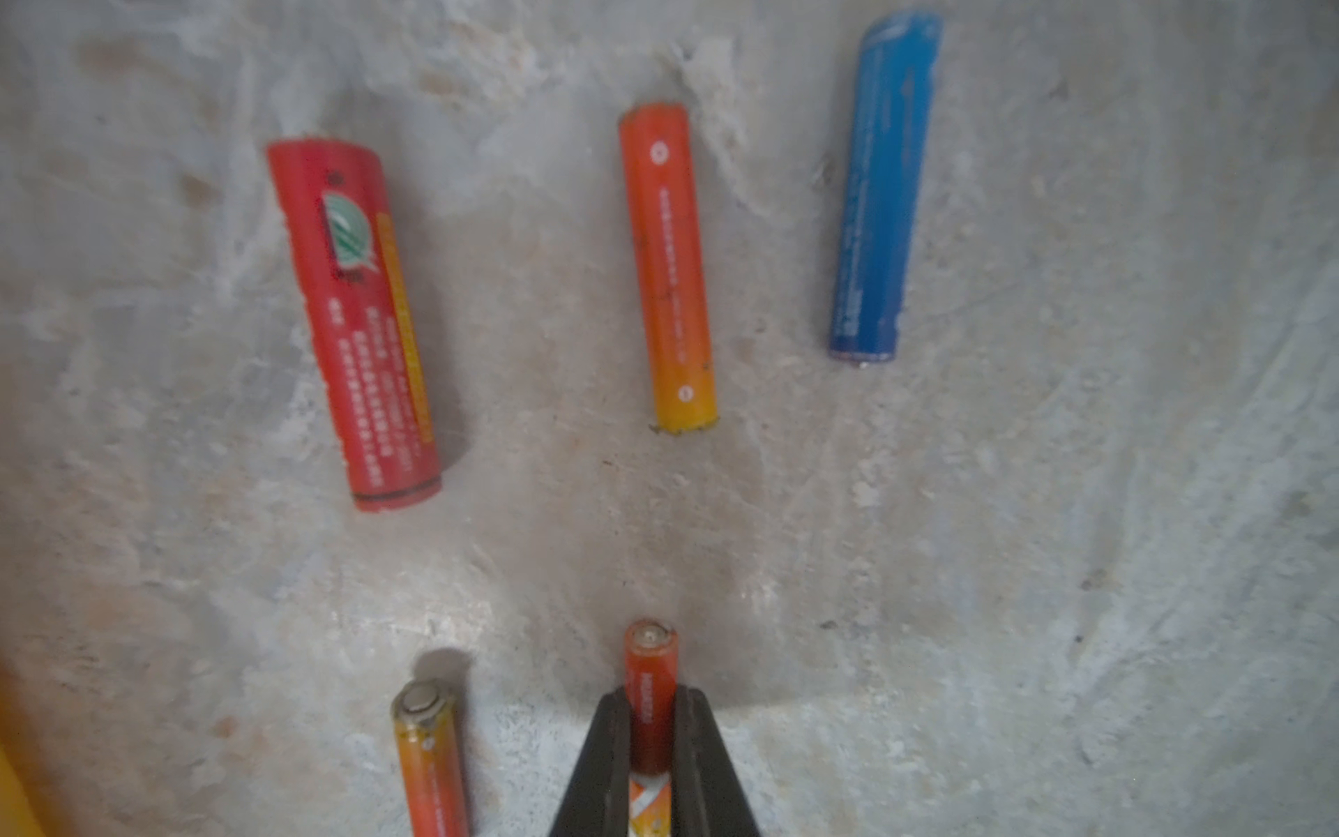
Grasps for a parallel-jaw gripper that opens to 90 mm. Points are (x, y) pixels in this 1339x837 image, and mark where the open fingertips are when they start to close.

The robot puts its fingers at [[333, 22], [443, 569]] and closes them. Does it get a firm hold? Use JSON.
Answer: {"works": true}

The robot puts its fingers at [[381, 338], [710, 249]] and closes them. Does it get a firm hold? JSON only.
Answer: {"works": false, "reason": "finger_hits_object"}

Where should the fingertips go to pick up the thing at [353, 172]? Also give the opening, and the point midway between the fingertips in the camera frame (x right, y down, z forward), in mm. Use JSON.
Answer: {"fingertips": [[270, 347], [490, 324]], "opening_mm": 35, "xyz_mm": [-43, -16, 76]}

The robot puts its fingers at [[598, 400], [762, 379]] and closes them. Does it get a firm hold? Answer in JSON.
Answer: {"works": true}

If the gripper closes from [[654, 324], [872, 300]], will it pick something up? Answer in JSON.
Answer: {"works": false, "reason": "finger_hits_object"}

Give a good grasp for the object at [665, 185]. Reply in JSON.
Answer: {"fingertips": [[568, 296], [769, 269]]}

